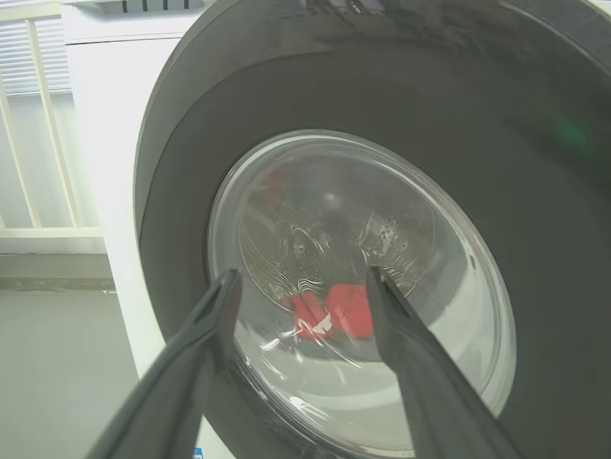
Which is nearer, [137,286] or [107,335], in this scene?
[137,286]

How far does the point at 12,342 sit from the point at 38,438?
49.3 centimetres

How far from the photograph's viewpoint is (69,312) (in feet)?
3.733

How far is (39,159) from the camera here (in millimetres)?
1183

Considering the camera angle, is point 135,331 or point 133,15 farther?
point 135,331

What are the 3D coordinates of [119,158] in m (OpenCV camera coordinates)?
(-0.211, -0.080, 0.358)

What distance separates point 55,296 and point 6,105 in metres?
0.740

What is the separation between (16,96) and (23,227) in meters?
0.513

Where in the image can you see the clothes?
(345, 309)

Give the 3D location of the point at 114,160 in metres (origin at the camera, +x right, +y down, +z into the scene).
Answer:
(-0.217, -0.078, 0.360)

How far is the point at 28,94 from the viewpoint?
110.7 cm

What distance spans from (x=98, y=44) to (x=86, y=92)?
0.052 metres

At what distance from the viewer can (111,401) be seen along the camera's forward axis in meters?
0.754

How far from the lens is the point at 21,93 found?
1.103 m

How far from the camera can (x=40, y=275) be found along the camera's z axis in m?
1.243

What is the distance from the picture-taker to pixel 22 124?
3.745 feet

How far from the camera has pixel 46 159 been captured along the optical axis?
1.182 m

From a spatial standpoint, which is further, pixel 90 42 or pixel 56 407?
pixel 56 407
